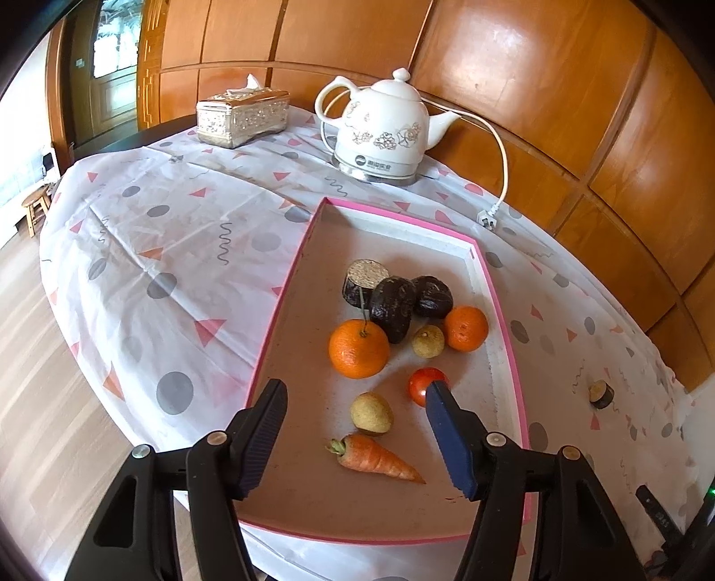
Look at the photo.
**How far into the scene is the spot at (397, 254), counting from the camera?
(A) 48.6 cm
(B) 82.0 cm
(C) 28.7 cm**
(C)

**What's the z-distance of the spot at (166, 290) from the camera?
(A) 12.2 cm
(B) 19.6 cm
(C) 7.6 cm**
(B)

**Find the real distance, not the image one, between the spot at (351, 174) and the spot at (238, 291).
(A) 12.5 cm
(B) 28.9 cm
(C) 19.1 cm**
(B)

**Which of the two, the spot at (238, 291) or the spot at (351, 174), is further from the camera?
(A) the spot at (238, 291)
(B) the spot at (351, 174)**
(B)

